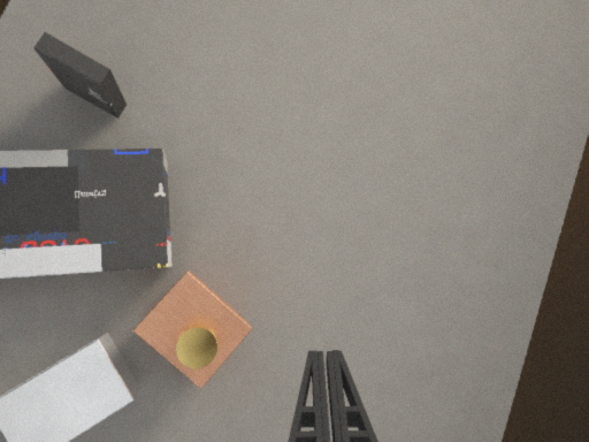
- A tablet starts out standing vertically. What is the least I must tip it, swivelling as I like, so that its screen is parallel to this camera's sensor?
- Approximately 77 deg.
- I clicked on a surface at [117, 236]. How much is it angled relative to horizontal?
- Approximately 0 deg.
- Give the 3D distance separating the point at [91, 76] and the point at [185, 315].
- Approximately 19 cm.
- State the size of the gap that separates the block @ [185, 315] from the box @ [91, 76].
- Approximately 15 cm.
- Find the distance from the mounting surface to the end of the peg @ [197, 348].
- Approximately 2 cm.
